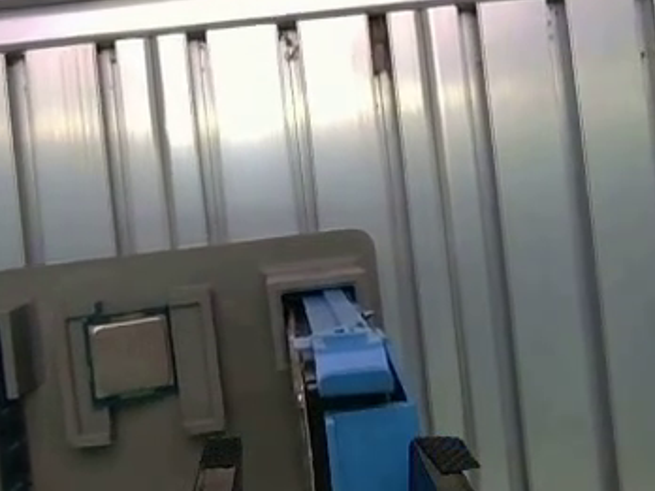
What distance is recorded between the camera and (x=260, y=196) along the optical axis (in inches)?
12.82

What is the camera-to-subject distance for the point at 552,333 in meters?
0.340

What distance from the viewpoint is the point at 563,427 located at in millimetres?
342

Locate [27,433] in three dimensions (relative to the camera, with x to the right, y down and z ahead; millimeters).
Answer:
(-127, 79, 314)

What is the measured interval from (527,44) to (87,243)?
213 millimetres

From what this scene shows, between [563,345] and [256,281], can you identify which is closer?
[256,281]

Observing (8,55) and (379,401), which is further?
(8,55)

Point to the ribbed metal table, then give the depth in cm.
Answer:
(588, 196), 33.9 cm

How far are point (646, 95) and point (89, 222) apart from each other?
255 millimetres

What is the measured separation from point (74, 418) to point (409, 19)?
0.728ft

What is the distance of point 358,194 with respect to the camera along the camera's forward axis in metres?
0.330

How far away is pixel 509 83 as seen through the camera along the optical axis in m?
0.332

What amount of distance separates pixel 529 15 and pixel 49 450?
0.921 ft

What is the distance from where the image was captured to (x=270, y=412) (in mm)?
320

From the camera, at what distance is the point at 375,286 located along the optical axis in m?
0.325

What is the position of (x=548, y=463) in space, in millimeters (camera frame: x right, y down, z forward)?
(97, 95, 343)

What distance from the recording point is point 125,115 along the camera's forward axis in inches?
12.57

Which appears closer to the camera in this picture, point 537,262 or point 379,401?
point 379,401

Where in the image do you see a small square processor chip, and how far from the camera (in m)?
[132, 354], 0.307 m
